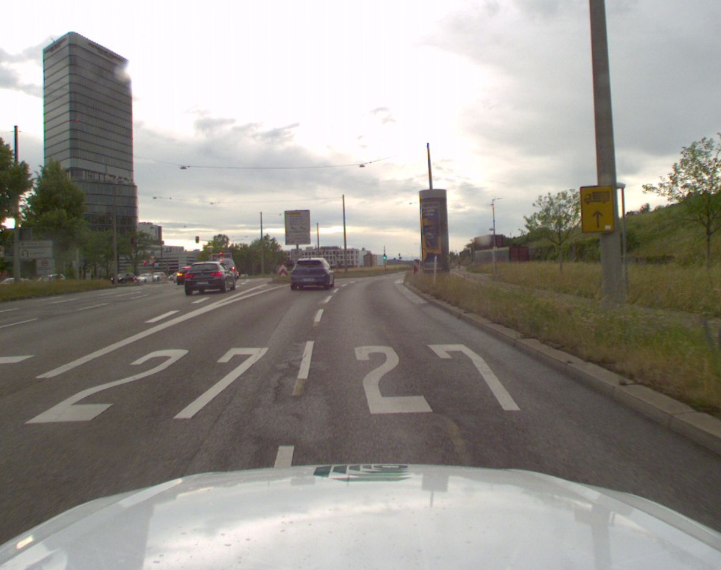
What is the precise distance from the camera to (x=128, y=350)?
955 centimetres

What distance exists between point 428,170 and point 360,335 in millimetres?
40767

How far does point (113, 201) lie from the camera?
6937 centimetres

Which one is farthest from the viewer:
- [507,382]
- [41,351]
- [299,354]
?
[41,351]

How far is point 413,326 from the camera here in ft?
39.7

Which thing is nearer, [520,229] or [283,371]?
[283,371]

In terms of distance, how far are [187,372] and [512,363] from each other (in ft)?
14.4

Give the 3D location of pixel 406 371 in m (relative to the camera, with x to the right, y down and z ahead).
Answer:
(0.60, 1.08, 7.52)

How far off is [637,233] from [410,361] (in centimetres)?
4953

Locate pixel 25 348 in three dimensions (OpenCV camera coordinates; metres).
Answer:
(-6.17, 1.13, 10.62)

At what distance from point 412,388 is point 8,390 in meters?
4.75

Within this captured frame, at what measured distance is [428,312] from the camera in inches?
601

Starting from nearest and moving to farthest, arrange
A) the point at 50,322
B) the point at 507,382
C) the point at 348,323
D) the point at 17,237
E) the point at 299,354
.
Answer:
1. the point at 507,382
2. the point at 299,354
3. the point at 348,323
4. the point at 50,322
5. the point at 17,237

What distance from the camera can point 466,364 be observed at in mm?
7924

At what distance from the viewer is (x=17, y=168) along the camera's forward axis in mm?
31861

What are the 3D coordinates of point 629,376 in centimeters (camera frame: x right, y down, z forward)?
(293, 97, 639)

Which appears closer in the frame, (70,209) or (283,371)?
(283,371)

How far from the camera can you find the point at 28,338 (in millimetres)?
12081

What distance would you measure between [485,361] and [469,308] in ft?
18.4

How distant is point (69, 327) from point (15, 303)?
62.1ft

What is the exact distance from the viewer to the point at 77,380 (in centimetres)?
734

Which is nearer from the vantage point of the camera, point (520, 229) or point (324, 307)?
point (324, 307)

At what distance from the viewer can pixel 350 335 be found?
11.0 meters
